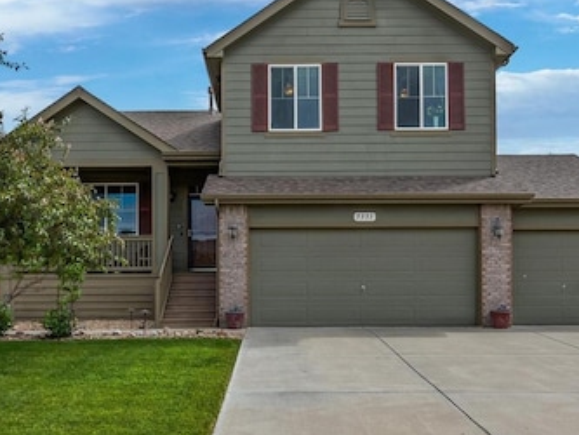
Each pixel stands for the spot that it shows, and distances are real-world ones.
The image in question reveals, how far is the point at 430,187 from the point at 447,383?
6898mm

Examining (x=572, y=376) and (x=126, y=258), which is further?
(x=126, y=258)

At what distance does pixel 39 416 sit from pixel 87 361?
11.1ft

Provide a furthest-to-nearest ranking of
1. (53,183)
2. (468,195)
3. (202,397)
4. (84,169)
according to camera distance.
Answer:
(84,169)
(468,195)
(53,183)
(202,397)

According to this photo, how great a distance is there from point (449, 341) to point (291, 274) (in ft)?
12.8

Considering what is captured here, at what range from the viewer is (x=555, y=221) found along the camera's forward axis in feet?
52.7

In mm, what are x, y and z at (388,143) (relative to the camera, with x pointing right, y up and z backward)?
(2241, 1676, -15930)

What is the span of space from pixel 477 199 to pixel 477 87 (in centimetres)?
273

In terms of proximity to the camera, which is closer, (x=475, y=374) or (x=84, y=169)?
(x=475, y=374)

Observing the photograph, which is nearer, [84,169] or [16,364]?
[16,364]

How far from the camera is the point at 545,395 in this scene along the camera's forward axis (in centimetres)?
846

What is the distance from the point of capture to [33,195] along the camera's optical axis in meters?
8.62

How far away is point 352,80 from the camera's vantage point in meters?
15.9

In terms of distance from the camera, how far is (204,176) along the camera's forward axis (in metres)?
18.4

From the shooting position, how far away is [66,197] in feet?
31.6

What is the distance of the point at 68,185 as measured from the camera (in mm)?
9905

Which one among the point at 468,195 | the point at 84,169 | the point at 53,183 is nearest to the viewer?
the point at 53,183

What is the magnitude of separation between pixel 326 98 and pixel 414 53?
2.31 m

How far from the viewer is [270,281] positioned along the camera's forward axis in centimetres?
1521

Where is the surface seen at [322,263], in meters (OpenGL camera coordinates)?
(0.72, -1.01, -15.31)

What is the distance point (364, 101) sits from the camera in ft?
52.2

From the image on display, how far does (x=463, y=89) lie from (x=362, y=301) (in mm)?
5361

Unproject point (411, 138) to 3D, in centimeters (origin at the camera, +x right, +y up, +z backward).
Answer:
(275, 179, -1594)
